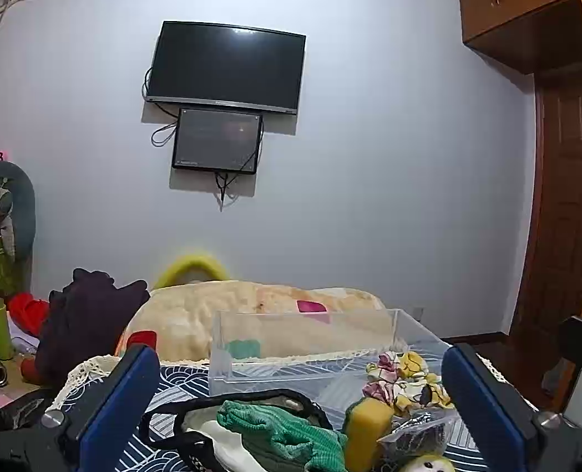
the green knit cloth at (291, 438) vs the yellow sponge at (367, 432) farther = yellow sponge
distant one of the floral scrunchie at (404, 380), the wardrobe at (573, 203) = wardrobe
true distance the floral scrunchie at (404, 380) to the yellow sponge at (367, 432) (feet) = 0.2
